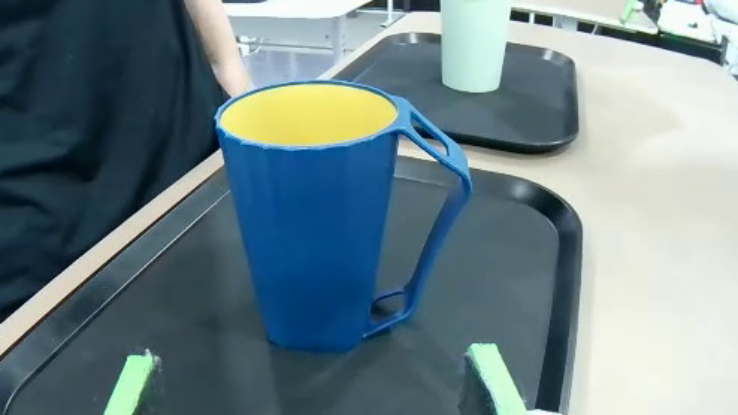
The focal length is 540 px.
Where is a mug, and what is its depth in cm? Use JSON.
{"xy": [321, 223], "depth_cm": 21.5}
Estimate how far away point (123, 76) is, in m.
0.427
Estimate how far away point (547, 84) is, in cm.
58.5
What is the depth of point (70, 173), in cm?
41.0
